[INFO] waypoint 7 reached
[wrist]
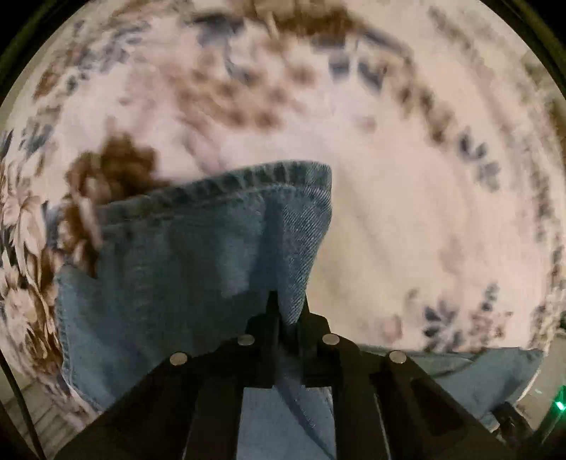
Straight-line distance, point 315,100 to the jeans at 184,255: 13.0 centimetres.
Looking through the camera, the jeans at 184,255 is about 11.6 centimetres away.
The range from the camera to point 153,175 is 11.6 centimetres.
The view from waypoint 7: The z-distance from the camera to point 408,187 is 13.2 centimetres.
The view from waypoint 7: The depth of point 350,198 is 12.8 centimetres.
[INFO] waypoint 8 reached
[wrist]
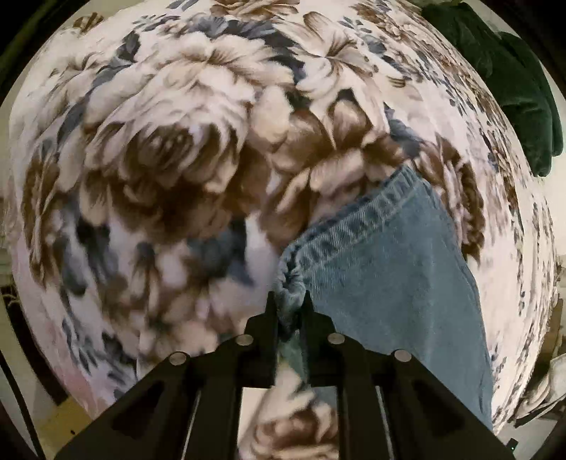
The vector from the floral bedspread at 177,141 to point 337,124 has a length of 11.8 centimetres.
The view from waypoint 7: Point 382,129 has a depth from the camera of 12.9 centimetres.
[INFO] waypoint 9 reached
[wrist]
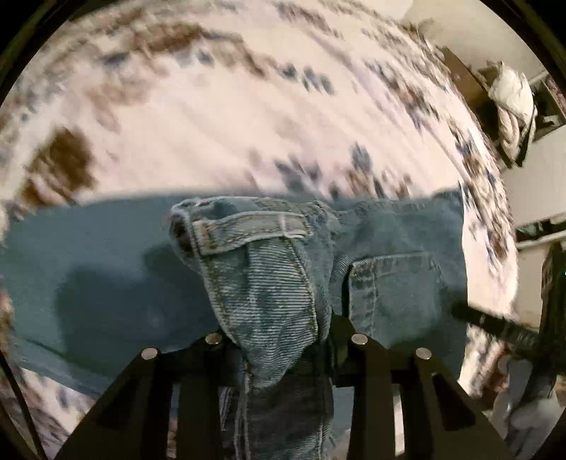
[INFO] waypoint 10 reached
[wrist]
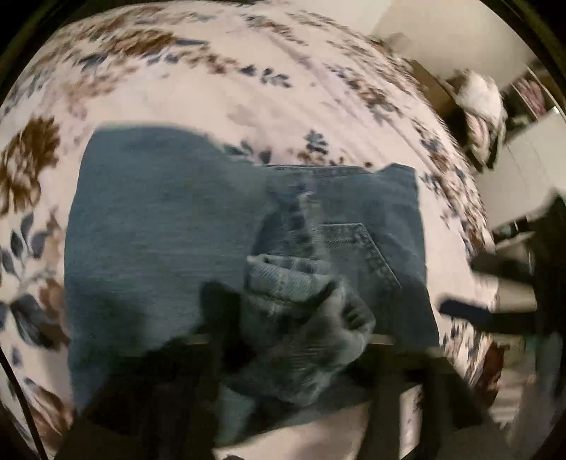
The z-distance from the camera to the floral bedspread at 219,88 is 20.6 centimetres.
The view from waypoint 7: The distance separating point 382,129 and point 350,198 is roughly 6.1 centimetres.
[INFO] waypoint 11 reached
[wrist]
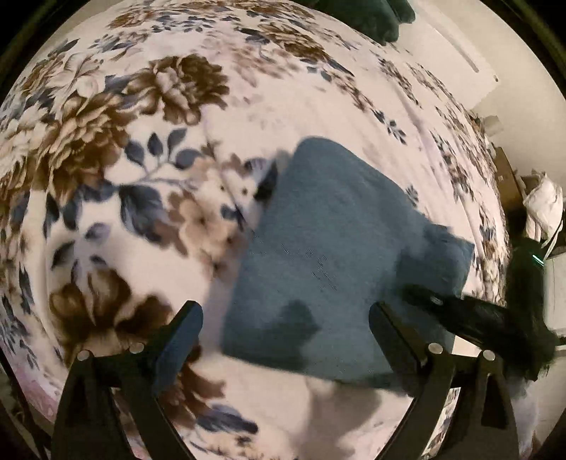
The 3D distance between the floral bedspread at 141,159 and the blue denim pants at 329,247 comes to 18.8 centimetres.
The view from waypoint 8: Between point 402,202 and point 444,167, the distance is 9.9 centimetres.
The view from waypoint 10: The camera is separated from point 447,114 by 124.0 centimetres.
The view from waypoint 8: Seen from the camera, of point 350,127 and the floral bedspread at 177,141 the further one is point 350,127.
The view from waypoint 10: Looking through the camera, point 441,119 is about 63.4 centimetres away.
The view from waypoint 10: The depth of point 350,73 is 36.7 centimetres.
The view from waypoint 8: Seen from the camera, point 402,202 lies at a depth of 14.8 centimetres.
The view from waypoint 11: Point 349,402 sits 18.2 centimetres from the camera.
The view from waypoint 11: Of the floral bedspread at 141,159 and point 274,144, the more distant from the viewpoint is point 274,144.
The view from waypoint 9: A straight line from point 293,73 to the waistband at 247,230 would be 27.1 centimetres long.
